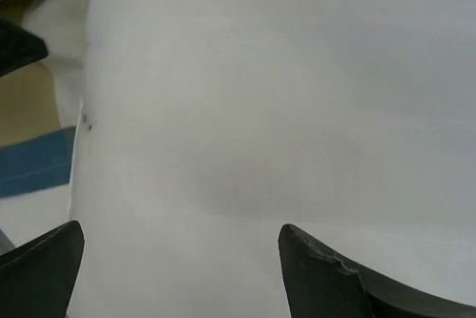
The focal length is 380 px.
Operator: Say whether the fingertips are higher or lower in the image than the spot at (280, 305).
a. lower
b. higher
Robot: b
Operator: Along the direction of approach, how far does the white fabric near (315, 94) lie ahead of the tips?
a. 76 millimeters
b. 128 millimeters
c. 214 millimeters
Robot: b
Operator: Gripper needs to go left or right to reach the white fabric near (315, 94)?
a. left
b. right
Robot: b
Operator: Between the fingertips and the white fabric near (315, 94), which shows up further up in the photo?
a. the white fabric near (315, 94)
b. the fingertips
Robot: a
